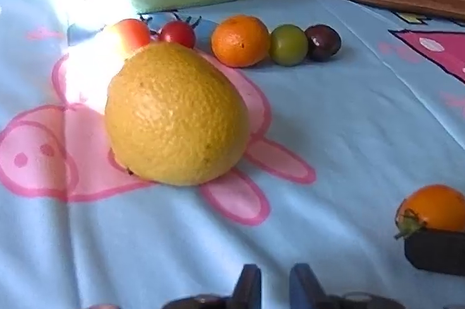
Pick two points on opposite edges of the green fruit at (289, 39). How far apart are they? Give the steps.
True size: about 2.9 cm
Edges: (289, 24), (289, 65)
Apparent size = 65 - 24 = 41 px
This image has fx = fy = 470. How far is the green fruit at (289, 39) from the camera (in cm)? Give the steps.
Distance = focal length * true size / apparent size = 470 * 2.9 / 41 = 33.2 cm
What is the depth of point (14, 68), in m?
0.25
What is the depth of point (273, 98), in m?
0.29
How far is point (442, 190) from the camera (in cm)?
20.9
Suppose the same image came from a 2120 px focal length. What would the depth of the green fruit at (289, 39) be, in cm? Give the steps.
Distance = focal length * true size / apparent size = 2120 * 2.9 / 41 = 150.0 cm
